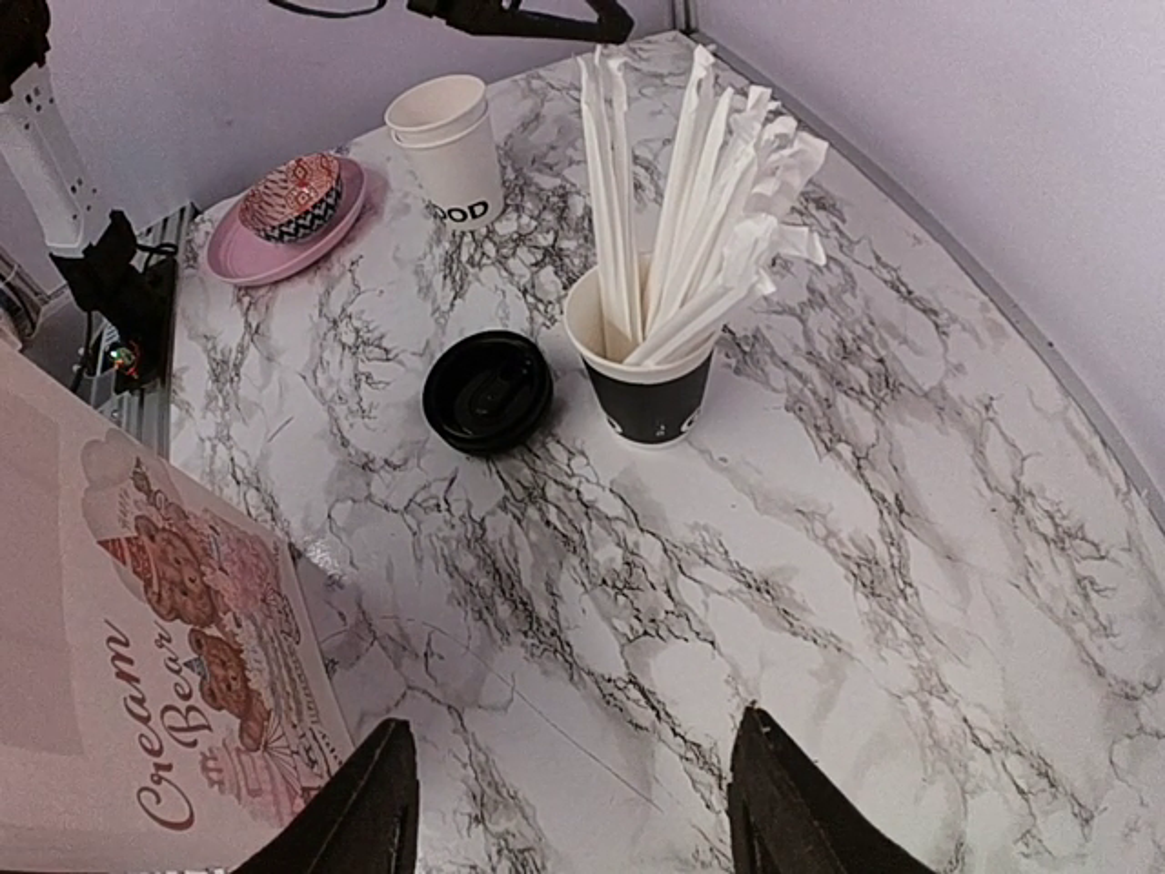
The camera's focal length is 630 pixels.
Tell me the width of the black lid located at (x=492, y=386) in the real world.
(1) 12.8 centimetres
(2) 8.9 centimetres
2
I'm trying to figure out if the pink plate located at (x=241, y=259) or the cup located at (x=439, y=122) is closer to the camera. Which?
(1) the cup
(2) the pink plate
1
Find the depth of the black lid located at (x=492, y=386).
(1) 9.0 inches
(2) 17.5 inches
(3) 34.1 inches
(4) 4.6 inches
2
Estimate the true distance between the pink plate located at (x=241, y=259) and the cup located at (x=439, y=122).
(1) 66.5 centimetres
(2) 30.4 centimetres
2
